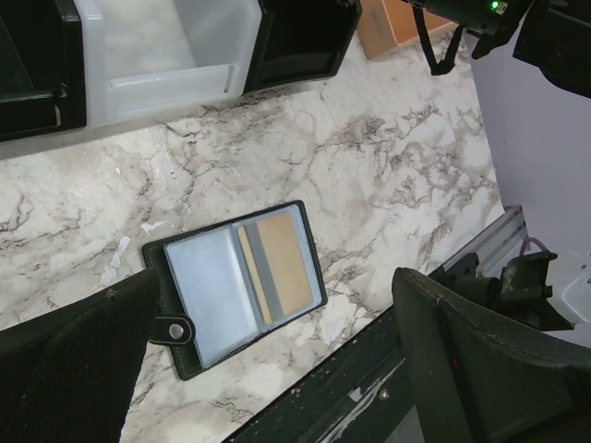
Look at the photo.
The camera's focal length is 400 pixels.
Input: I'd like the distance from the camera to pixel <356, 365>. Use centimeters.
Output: about 41.8 centimeters
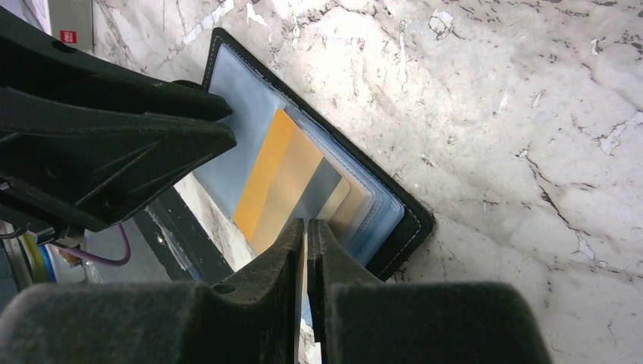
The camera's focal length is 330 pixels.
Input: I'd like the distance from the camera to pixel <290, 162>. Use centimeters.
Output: about 15.9 centimeters
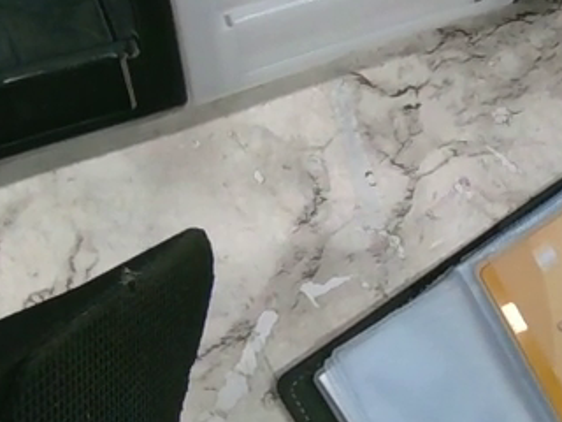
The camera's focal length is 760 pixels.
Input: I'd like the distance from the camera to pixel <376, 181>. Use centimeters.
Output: about 27.9 centimeters
